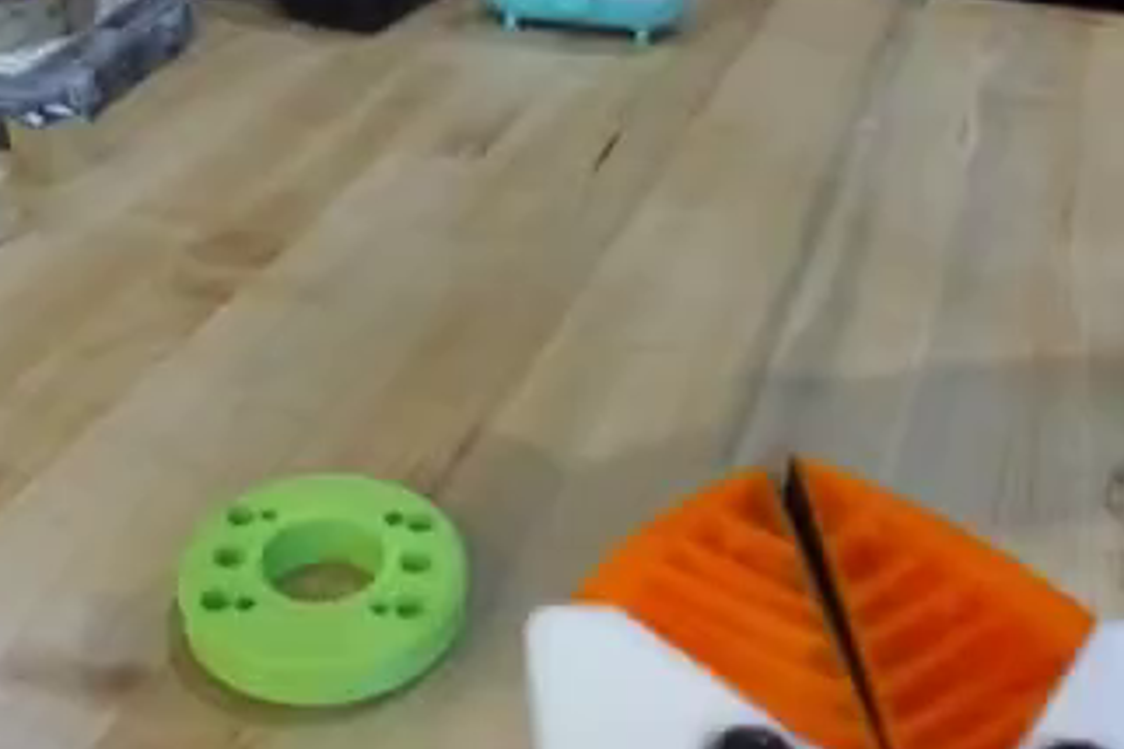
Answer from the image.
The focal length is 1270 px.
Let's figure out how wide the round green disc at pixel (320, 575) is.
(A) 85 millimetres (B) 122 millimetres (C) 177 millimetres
A
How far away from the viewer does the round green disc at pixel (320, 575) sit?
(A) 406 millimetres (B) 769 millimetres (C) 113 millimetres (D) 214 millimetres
A
